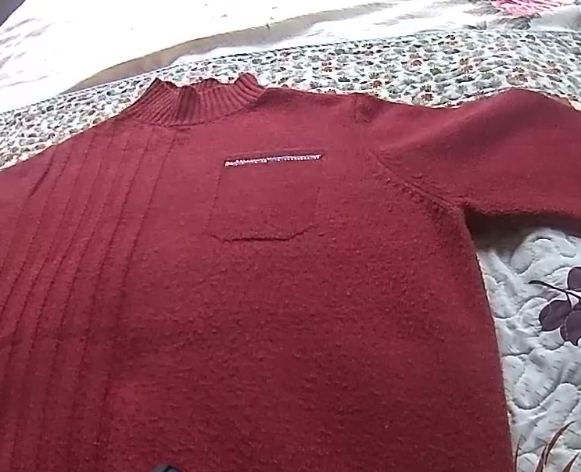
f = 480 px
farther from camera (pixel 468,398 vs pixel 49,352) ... Pixel 49,352
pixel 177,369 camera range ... 11 inches
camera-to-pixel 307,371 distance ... 11 inches
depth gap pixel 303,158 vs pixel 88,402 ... 5 inches
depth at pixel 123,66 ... 24 inches
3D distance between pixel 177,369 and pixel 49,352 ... 4 inches
